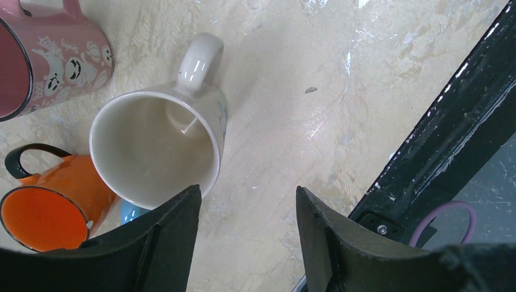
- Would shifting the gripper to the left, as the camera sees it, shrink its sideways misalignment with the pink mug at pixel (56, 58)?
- Yes.
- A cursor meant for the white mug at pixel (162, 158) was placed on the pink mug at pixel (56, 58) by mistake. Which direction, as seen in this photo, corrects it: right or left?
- Right.
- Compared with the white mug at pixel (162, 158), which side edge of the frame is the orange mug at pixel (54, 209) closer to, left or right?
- Left.
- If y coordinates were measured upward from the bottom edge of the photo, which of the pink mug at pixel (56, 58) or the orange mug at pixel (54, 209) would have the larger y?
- The pink mug.
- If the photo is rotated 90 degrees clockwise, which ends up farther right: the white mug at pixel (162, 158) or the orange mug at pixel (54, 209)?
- The white mug.
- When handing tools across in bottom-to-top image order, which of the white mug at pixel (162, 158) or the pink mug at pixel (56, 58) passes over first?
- The white mug.
